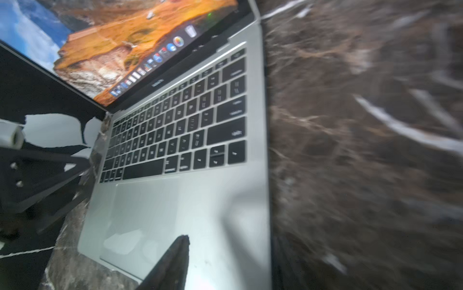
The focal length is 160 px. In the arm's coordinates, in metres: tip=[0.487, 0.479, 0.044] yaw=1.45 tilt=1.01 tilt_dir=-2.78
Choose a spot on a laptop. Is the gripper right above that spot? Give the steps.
Laptop: at (164, 61)
Spot straight below the gripper: (244, 239)
Gap right in the picture ≈ -0.088 m
Gap up in the picture ≈ 0.175 m
Picture right, in the arm's axes = (cos(yaw), sin(yaw)) = (cos(1.45), sin(1.45)) = (0.121, 0.993)
Picture up, in the arm's axes = (-sin(yaw), cos(yaw)) = (-0.993, 0.121)
Move = gap right × picture right + gap up × picture up = -0.088 × (0.121, 0.993) + 0.175 × (-0.993, 0.121) = (-0.184, -0.066) m
Goal = tip + move = (0.487, 0.479) + (-0.184, -0.066) = (0.303, 0.413) m
Distance to move = √((-0.184)² + (-0.066)²) = 0.195 m
Lined up (within 0.02 m)? 0.195 ≥ 0.02, so no
